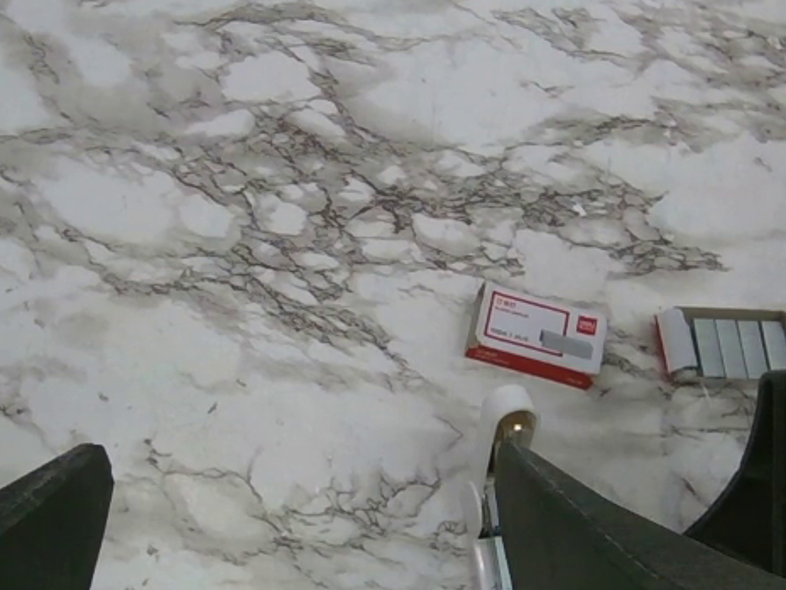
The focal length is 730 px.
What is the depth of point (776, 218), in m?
0.437
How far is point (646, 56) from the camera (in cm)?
47.3
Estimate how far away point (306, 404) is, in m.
0.376
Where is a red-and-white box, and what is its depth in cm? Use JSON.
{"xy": [536, 335], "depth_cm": 38.2}
